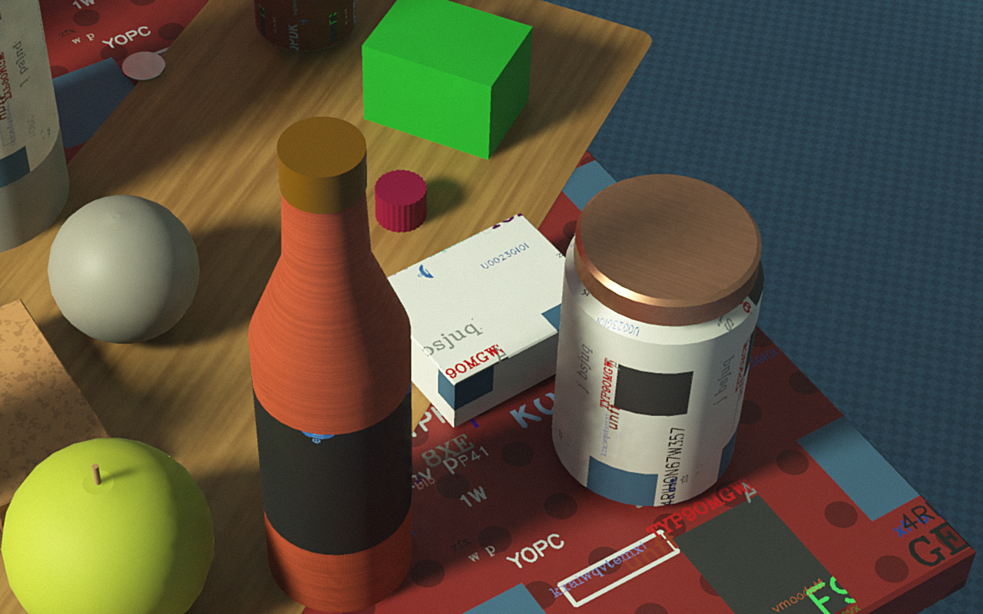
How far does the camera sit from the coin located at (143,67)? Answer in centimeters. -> 105.9
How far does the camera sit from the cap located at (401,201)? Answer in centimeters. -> 97.4
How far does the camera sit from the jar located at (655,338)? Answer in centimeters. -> 79.6
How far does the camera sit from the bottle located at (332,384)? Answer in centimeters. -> 73.4
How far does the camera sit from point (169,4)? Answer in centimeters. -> 109.8
